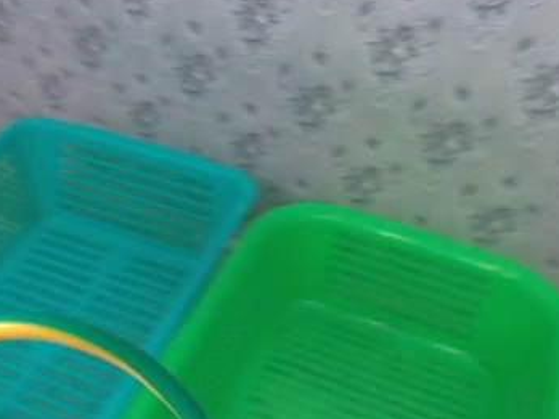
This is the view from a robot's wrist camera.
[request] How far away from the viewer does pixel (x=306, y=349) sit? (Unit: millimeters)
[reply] Roughly 552 mm from the viewpoint.
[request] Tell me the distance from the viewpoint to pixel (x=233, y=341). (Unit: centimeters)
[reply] Approximately 49.5 cm.
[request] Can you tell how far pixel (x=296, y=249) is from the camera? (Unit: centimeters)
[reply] Around 56.0 cm.
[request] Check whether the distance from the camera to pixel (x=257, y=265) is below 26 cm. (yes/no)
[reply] No
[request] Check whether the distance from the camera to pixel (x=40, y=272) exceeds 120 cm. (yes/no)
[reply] No
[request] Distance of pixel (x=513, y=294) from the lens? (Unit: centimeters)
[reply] 51.9 cm.
